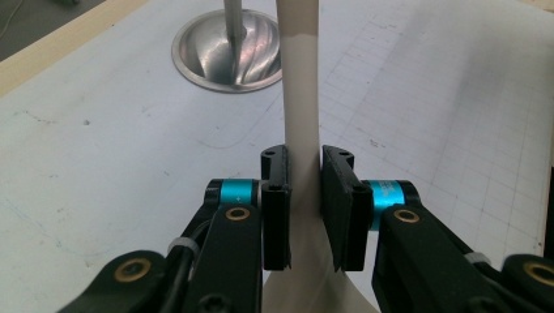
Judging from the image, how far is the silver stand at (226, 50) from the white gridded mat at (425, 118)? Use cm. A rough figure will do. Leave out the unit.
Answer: 24
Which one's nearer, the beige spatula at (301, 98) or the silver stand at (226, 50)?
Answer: beige spatula
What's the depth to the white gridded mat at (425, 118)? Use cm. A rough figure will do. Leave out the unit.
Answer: 31
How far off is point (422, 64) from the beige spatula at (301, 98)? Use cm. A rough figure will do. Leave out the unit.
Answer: 32
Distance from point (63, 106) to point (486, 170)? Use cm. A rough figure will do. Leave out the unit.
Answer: 43
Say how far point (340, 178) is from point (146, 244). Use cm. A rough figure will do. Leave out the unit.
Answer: 20
